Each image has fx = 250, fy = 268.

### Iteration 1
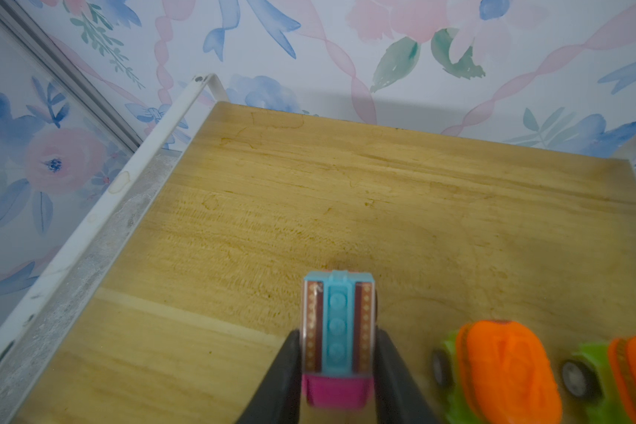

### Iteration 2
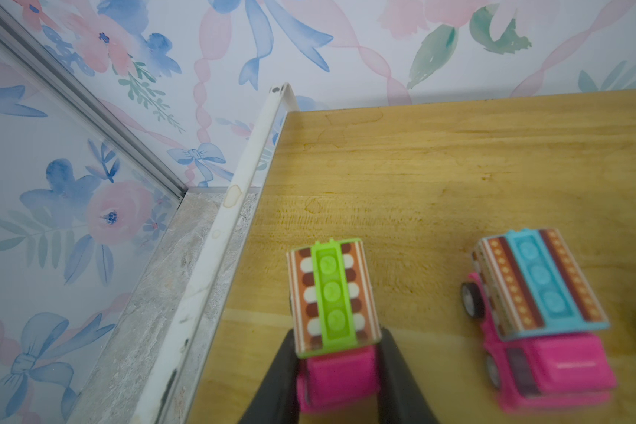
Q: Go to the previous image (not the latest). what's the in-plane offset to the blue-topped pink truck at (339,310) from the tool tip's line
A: It needs 0.1 inches to the right and 0.8 inches up.
